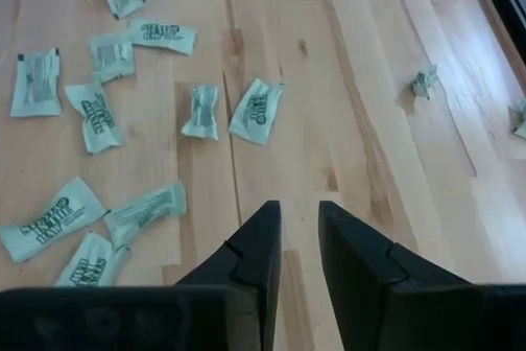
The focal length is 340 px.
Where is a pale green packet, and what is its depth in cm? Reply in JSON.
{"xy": [37, 101], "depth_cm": 26.4}
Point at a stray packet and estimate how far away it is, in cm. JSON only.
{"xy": [73, 210], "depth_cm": 23.9}
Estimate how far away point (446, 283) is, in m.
0.06
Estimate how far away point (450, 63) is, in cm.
37.7
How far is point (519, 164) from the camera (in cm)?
33.8
